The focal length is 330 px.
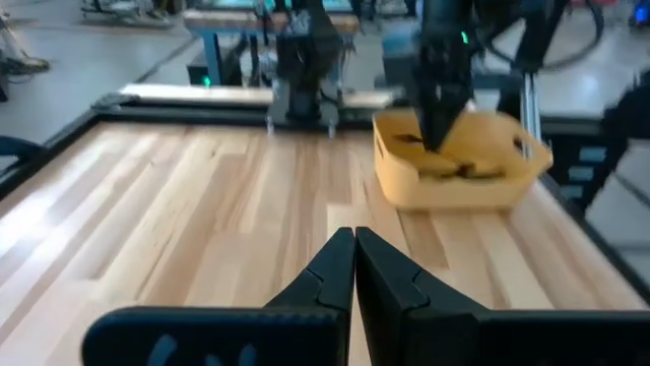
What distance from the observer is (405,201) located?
409 millimetres

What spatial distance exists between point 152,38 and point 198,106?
177.91 inches

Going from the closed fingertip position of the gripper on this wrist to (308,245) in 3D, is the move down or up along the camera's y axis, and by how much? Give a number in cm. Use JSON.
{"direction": "down", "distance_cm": 4.8}

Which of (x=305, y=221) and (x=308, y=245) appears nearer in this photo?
(x=308, y=245)

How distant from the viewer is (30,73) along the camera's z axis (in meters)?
3.10

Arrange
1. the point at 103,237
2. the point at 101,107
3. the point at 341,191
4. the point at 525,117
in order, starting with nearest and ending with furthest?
the point at 103,237, the point at 341,191, the point at 525,117, the point at 101,107

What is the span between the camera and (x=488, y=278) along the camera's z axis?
342mm

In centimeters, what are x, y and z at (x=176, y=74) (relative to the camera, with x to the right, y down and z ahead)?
(-148.5, -109.4, 322.1)

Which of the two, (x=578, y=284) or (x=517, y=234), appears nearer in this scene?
(x=578, y=284)

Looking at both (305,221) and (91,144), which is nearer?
(305,221)

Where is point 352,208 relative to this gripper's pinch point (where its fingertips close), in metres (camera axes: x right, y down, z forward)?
(0.023, 0.010, 0.314)

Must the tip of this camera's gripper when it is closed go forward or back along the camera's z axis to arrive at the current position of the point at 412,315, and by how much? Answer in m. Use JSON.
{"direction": "back", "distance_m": 0.053}

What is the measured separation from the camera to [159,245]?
362 millimetres

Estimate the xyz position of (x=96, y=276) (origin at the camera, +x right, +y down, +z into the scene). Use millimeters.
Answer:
(-230, 90, 325)

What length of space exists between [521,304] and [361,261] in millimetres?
308

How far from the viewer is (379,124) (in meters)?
0.47

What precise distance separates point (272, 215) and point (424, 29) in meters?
0.28

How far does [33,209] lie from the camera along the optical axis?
0.40 m

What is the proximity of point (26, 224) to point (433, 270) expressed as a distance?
1.523ft

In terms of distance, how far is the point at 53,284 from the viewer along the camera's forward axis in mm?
315

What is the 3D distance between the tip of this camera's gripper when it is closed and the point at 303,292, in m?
0.05

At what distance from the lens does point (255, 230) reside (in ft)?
1.27

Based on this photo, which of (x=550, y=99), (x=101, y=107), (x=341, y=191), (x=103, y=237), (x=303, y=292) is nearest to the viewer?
(x=303, y=292)

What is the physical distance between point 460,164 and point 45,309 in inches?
20.76

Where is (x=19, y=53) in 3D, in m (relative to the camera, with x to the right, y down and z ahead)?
(-3.076, -1.326, 3.267)

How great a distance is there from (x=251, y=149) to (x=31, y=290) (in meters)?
0.31

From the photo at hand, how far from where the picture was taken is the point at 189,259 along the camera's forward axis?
1.140 feet
